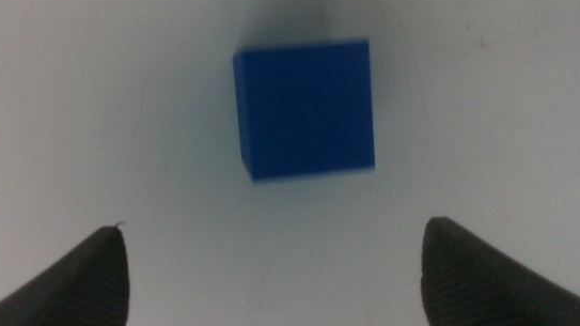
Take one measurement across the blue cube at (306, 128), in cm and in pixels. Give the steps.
Real size: about 5.0 cm
Endpoints: (300, 45), (310, 175)
Size in pixels = sqrt((310 - 300)^2 + (175 - 45)^2) = 130 px
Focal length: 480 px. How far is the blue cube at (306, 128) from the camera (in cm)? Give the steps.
Distance from the camera = focal length * real size / size in pixels = 480 * 5.0 / 130 = 18.5 cm
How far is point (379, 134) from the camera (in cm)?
24.4
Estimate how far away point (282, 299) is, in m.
0.251
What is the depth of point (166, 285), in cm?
24.3
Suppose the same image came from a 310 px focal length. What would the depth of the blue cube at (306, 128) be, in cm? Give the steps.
Distance from the camera = focal length * real size / size in pixels = 310 * 5.0 / 130 = 11.9 cm
